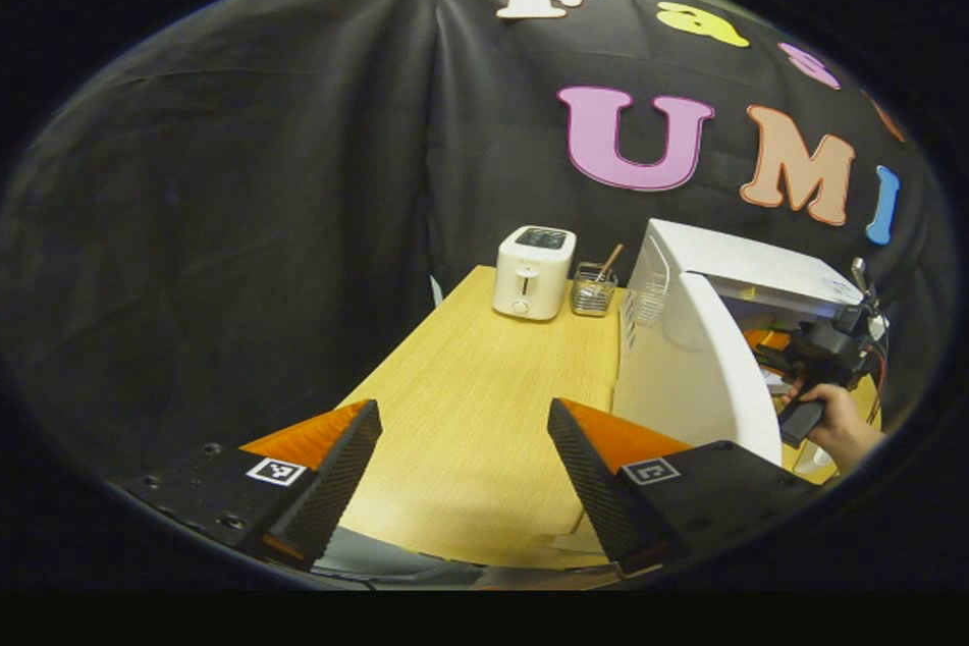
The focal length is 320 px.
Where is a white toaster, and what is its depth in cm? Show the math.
Position in the image: (536, 252)
Opposite edges: (496, 265), (566, 278)
Apparent span = sqrt((566 - 496)^2 + (278 - 265)^2) = 71 px
True span ≈ 12.3 cm
Distance = focal length * true span / apparent span = 320 * 12.3 / 71 = 55.4 cm
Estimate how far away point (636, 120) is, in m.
0.512
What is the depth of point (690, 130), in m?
0.462
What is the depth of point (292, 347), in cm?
52.9
